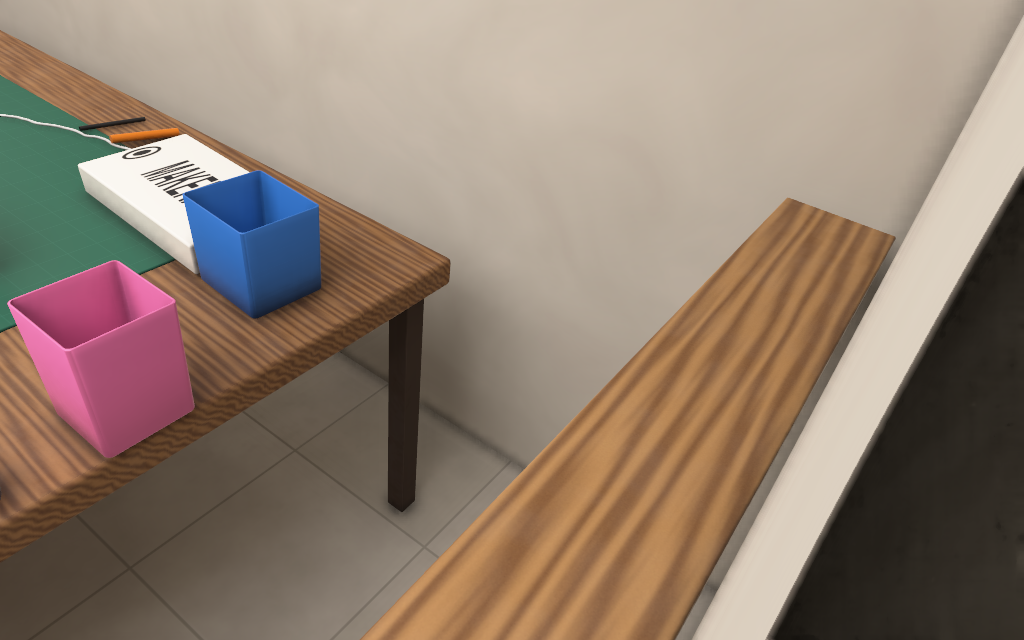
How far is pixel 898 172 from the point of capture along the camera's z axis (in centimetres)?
99.7

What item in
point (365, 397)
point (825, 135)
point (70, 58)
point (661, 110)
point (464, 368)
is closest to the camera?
point (825, 135)

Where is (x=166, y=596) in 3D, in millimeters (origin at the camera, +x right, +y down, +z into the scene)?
(-731, 585, 1451)

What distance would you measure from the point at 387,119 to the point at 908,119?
3.425 ft

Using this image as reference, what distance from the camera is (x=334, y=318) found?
1.11 metres

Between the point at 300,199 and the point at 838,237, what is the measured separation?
80.8 centimetres

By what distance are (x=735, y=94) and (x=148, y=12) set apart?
168.5 cm

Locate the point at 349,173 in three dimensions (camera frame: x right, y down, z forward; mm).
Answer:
(-407, -367, 1720)

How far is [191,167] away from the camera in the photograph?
1313mm

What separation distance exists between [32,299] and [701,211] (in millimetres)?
995

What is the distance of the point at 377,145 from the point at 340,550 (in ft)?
3.11

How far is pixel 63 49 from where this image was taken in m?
2.31

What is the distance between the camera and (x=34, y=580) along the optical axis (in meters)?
1.45

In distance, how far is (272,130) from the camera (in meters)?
1.83

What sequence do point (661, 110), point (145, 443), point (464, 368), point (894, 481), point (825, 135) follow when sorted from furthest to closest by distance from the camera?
point (464, 368)
point (661, 110)
point (825, 135)
point (145, 443)
point (894, 481)

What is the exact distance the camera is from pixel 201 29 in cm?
181.4

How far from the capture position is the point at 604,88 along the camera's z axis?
3.970 ft

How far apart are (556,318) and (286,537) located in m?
0.81

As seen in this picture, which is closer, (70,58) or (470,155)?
(470,155)

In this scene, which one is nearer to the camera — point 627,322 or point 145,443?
point 145,443

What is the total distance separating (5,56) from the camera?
1827 millimetres

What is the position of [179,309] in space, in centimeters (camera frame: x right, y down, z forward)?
(-52.5, -1.7, 108.3)
